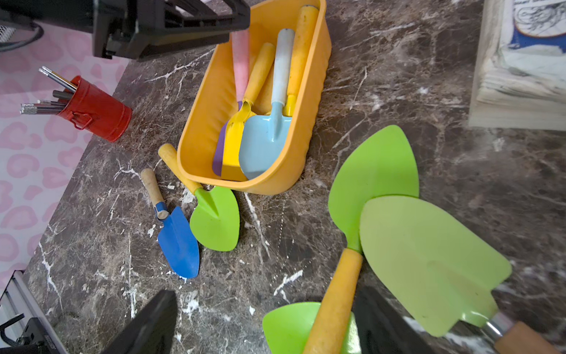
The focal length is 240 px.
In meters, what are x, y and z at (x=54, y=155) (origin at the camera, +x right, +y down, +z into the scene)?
(-0.612, -0.052, 0.591)

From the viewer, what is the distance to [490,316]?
174 mm

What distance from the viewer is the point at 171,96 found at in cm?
48.5

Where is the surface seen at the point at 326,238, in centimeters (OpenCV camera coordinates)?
(4.1, 5.6, 24.8)

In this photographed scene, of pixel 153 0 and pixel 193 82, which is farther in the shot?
pixel 193 82

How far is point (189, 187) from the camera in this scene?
34.1 centimetres

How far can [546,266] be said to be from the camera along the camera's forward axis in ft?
0.59

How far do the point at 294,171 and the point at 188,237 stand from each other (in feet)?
0.57

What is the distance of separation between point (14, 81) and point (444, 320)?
875 mm

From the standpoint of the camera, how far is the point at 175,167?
1.158 ft

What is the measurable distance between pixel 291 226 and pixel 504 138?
7.65 inches

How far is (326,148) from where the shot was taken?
0.921ft

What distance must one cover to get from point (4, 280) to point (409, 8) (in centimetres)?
96.3

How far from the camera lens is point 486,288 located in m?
0.18

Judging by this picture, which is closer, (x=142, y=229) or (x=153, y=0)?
(x=153, y=0)

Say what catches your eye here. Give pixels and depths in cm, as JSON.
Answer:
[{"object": "green shovel", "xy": [330, 316], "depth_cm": 19.4}]

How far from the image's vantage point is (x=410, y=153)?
8.98 inches

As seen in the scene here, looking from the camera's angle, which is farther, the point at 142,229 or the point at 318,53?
the point at 142,229
